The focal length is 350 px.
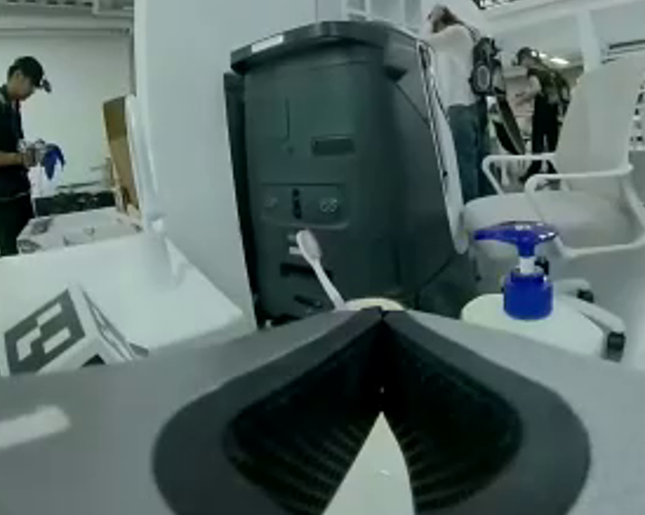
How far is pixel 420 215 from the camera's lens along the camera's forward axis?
957 millimetres

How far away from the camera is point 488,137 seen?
78.18 inches

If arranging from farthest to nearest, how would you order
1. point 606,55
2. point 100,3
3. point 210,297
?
point 606,55, point 100,3, point 210,297

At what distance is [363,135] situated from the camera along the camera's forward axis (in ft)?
2.758

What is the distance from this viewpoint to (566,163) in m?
0.989

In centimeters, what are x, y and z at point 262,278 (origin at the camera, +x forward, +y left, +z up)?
(119.7, 19.3, -7.1)

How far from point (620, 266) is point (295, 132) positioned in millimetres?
1576

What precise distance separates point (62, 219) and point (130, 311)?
99.8cm

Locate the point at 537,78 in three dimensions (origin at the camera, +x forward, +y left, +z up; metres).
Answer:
(2.614, -1.995, 1.572)

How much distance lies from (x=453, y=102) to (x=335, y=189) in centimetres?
145.2

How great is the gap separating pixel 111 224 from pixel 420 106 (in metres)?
1.115

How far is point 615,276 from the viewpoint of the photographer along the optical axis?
1293 millimetres

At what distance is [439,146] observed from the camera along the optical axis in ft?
3.401

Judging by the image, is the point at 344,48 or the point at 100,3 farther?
the point at 100,3

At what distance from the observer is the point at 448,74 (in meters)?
1.860

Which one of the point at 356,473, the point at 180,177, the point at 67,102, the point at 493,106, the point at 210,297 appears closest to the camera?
the point at 356,473

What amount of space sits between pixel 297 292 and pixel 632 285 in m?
1.326

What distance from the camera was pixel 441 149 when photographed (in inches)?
41.61

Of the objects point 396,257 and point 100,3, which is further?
point 100,3

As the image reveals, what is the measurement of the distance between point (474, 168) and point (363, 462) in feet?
6.298

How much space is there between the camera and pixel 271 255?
1.128m

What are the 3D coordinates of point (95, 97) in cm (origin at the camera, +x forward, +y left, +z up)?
(350.0, 263.5, 160.8)
